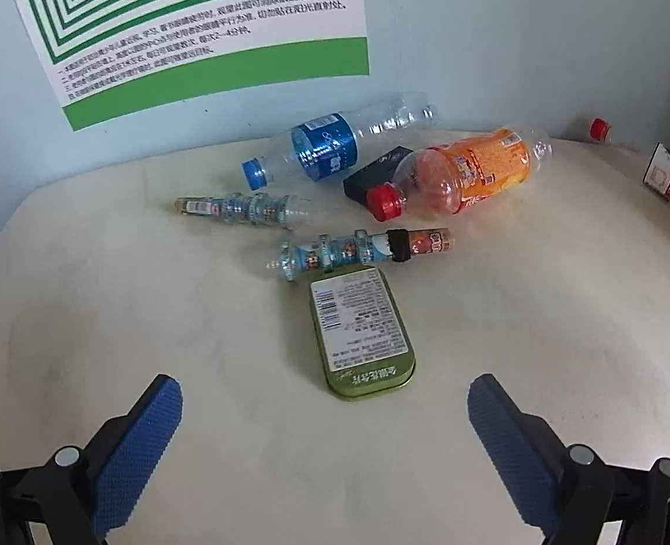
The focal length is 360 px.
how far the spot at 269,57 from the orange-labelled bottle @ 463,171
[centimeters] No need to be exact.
28 centimetres
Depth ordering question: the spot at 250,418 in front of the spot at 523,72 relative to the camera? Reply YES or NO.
YES
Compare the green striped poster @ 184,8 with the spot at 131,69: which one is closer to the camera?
the green striped poster @ 184,8
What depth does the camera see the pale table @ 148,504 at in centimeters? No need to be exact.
18 centimetres
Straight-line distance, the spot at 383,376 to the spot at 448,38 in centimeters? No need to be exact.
38 centimetres
